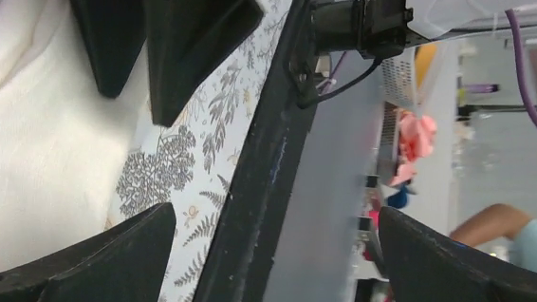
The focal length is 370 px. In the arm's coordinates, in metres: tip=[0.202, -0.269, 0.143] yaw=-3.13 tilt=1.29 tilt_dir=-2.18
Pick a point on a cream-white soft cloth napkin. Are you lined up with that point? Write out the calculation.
Cream-white soft cloth napkin: at (56, 139)
Going straight down, the gripper lands at: (88, 202)
Offset right in the image ≈ -0.022 m
Offset up in the image ≈ 0.032 m
Image right, in the arm's axes = (cos(yaw), sin(yaw)) = (cos(-3.13), sin(-3.13)) = (-1.000, -0.012)
Image up, in the arm's axes = (-sin(yaw), cos(yaw)) = (0.012, -1.000)
Move = offset right · image right + offset up · image up = -0.022 · (-1.000, -0.012) + 0.032 · (0.012, -1.000) = (0.022, -0.032) m
Goal = tip + move = (0.202, -0.269) + (0.022, -0.032) = (0.224, -0.301) m
Length of the move = √(0.022² + (-0.032)²) = 0.039 m
Lined up (within 0.02 m)? 0.039 ≥ 0.02, so no
